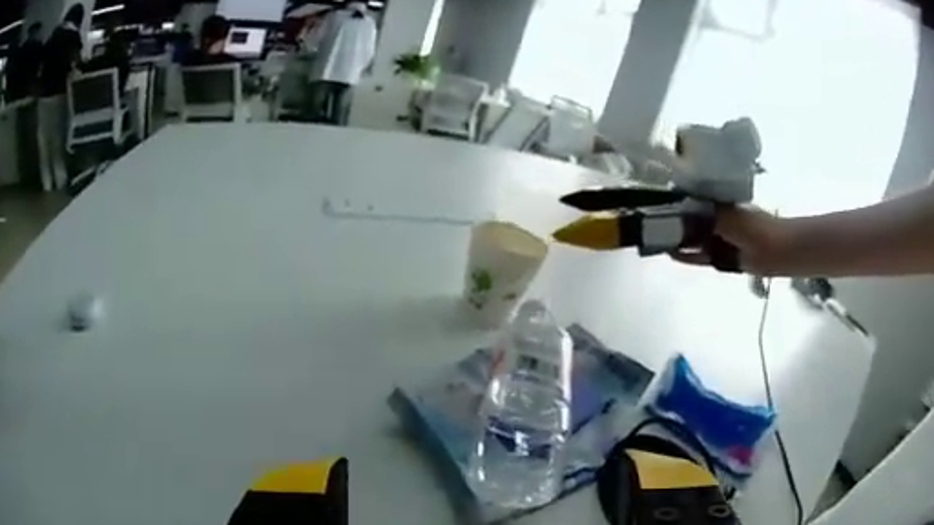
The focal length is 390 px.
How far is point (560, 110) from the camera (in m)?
2.170
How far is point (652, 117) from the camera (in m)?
2.479
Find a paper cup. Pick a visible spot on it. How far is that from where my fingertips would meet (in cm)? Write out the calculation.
Where the fingertips would meet: at (464, 445), depth ≈ 12.4 cm
Paper cup: at (504, 257), depth ≈ 33.0 cm
Forward = object depth - fingertip depth = 33.0 - 12.4 = 20.6 cm
Right of the fingertips ≈ 3.0 cm
Down from the fingertips ≈ -8.4 cm
Distance = √(forward² + right² + down²) = √(20.6² + 3.0² + (-8.4)²) = 22.4 cm
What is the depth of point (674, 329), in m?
0.468
